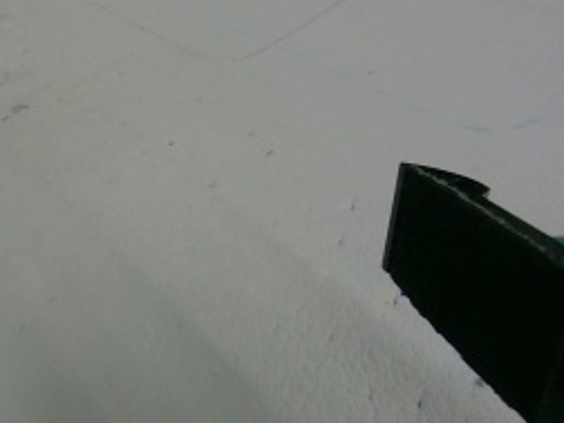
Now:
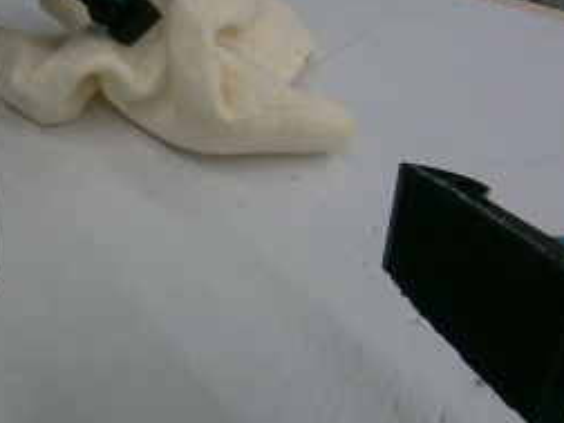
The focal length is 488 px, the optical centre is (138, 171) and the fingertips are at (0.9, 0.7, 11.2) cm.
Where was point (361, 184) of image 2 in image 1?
[338, 157]
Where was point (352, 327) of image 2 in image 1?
[326, 312]
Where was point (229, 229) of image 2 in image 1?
[199, 212]
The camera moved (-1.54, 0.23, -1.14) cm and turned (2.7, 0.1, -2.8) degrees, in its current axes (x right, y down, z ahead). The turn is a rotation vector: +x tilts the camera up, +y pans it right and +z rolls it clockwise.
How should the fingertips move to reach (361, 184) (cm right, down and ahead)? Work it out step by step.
Same point in image 1: (338, 157)
Lens distortion: small
Without the rotation = (338, 157) rotated by (-2.7, -0.1, 2.8) degrees = (337, 190)
Shift in x = 337 - 361 = -24 px
Pixels from centre = 337 - 138 = 199 px
Depth = (focal length * move right - pixels from centre * move ahead) / shift = (488 * (-1.54) - 199 * (-1.14)) / (-24) = (-751.52 - (-226.86)) / (-24) = -524.66 / (-24) = 21.9 cm
Right of the camera = (x - centre x) * depth / focal length = (361 - 138) * 21.9 / 488 = 10.0 cm
Down from the camera = (y - centre y) * depth / focal length = (184 - 171) * 21.9 / 488 = 0.6 cm
Offset = (right, down, depth) - fingertips = (10.0, 0.6, 21.9) - (0.9, 0.7, 11.2) = (9.1, -0.1, 10.7) cm
Between the fingers? no
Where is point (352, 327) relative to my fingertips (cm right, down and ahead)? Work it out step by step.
Same point in image 1: (326, 312)
Lens distortion: small
Without the rotation = (326, 312) rotated by (-2.7, -0.1, 2.8) degrees = (320, 346)
Shift in x = 320 - 352 = -32 px
Pixels from centre = 320 - 138 = 182 px
Depth = (focal length * move right - pixels from centre * move ahead) / shift = (488 * (-1.54) - 182 * (-1.14)) / (-32) = (-751.52 - (-207.48)) / (-32) = -544.04 / (-32) = 17.0 cm
Right of the camera = (x - centre x) * depth / focal length = (352 - 138) * 17.0 / 488 = 7.5 cm
Down from the camera = (y - centre y) * depth / focal length = (327 - 171) * 17.0 / 488 = 5.4 cm
Offset = (right, down, depth) - fingertips = (7.5, 5.4, 17.0) - (0.9, 0.7, 11.2) = (6.6, 4.7, 5.8) cm
Between the fingers? no
